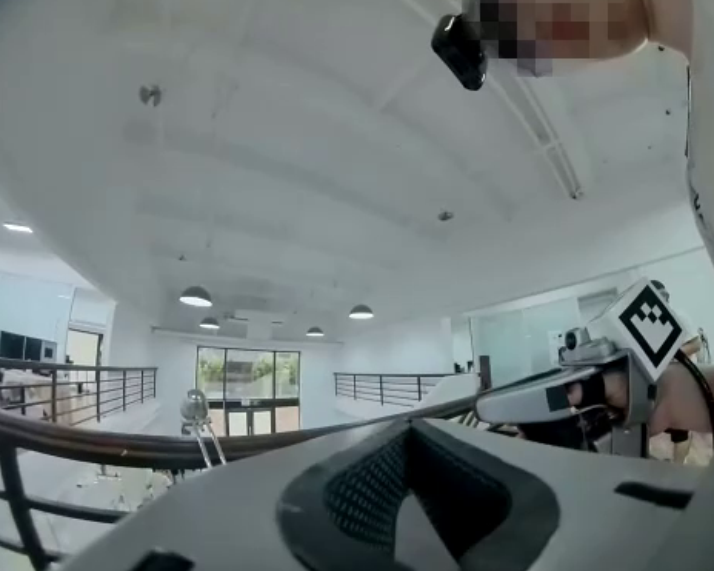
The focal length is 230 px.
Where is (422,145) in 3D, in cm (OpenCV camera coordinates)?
(76.1, -179.6, 265.4)

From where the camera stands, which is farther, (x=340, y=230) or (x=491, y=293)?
(x=340, y=230)

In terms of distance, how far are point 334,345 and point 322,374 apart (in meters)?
1.089

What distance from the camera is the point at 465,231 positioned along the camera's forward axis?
4.352 m

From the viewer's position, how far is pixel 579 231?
100.97 inches

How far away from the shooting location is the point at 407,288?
5.652 meters

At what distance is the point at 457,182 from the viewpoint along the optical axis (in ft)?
10.275

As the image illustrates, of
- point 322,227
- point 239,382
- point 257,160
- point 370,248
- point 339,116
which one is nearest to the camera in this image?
point 339,116

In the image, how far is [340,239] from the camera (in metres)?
4.843

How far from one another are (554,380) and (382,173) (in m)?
3.489

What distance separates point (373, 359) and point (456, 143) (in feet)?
19.470

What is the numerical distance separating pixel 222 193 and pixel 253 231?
1.047 metres

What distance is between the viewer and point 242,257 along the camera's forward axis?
531.0 centimetres

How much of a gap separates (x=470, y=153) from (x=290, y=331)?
696.8 centimetres

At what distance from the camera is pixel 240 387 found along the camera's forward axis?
7434 mm

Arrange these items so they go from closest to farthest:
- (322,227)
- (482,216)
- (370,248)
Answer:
(482,216) → (322,227) → (370,248)

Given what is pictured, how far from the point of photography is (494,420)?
151mm

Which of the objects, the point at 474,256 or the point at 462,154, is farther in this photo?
the point at 474,256

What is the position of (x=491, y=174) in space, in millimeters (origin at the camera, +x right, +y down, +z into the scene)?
(1872, -1664, 2858)

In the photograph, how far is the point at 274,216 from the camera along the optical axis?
413.2 cm

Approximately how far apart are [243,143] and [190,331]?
6.327m

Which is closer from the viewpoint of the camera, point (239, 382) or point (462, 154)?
point (462, 154)

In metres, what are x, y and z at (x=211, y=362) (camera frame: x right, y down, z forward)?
(-5.087, 2.512, 7.361)
